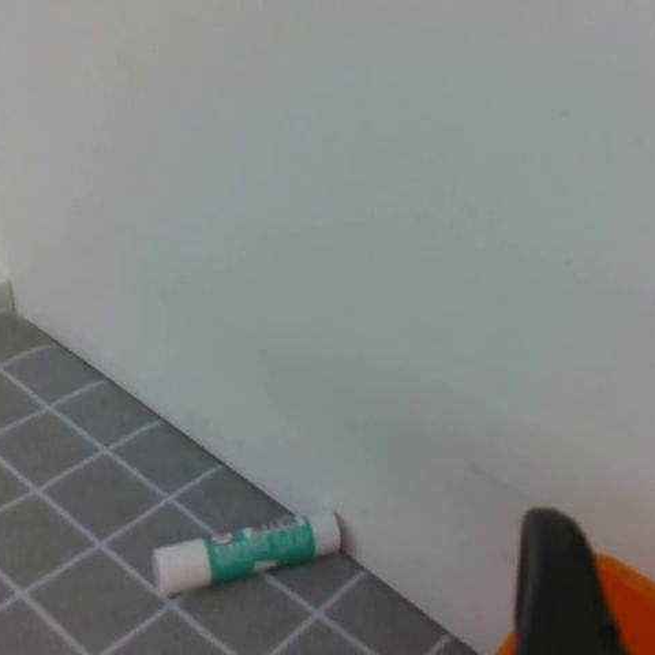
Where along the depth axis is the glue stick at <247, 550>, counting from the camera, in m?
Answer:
roughly 0.362 meters
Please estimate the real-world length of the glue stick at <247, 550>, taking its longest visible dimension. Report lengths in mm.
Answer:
roughly 82 millimeters
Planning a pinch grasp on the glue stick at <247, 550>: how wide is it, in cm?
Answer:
roughly 2.1 centimeters
